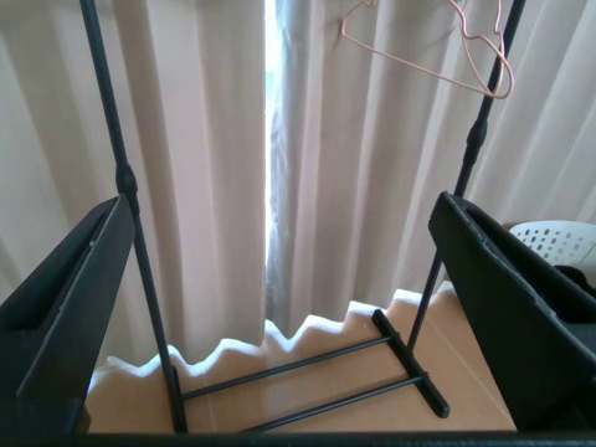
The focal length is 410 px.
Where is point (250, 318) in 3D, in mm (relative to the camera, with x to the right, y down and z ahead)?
(-157, 305, 1295)

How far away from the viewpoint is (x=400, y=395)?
1.290 m

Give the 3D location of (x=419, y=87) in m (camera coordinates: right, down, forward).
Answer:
(0.293, -0.334, 1.033)

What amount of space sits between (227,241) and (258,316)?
31.1 cm

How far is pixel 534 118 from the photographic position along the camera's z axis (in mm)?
1230

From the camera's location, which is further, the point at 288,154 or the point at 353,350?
the point at 353,350

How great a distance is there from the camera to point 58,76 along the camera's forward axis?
0.712 m

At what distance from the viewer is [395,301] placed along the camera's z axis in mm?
1606

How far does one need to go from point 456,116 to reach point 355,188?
14.09 inches

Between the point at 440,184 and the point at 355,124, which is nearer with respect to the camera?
the point at 355,124

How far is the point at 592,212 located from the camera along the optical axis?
5.390 ft

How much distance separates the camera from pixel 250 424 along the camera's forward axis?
3.860 ft

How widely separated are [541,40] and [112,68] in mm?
1034

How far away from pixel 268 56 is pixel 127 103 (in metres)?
0.306

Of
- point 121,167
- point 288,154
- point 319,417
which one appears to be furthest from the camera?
point 319,417

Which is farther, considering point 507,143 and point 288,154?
point 507,143

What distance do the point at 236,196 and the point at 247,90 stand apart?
0.278 metres

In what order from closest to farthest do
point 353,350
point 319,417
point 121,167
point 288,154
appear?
1. point 121,167
2. point 288,154
3. point 319,417
4. point 353,350

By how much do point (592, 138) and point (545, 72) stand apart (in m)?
0.385

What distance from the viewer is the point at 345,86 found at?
957 mm

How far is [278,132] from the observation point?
947mm

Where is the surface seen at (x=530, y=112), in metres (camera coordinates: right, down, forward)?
(0.654, -0.315, 1.221)

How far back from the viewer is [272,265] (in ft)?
3.990
